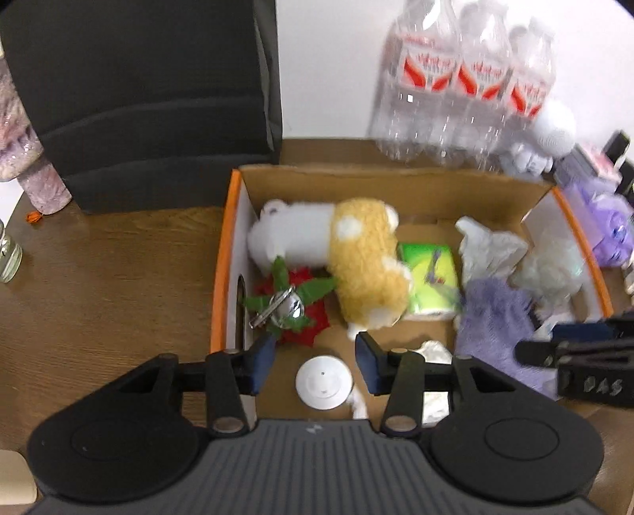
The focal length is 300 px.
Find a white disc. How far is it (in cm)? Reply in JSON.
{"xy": [323, 381], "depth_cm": 20.1}
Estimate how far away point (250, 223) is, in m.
0.24
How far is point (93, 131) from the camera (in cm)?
19.2
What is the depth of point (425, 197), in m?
0.25
